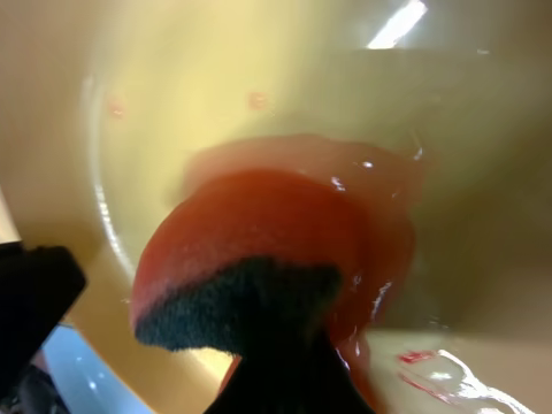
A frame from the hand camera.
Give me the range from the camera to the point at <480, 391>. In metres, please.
Roughly 0.091 metres.
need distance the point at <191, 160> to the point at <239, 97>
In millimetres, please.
Roughly 27 millimetres.
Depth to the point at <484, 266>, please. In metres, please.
Roughly 0.078 metres.
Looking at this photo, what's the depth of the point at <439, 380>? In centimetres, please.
Roughly 9.6 centimetres.
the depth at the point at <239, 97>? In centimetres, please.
Roughly 8.8 centimetres.
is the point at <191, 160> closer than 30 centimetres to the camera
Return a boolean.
True
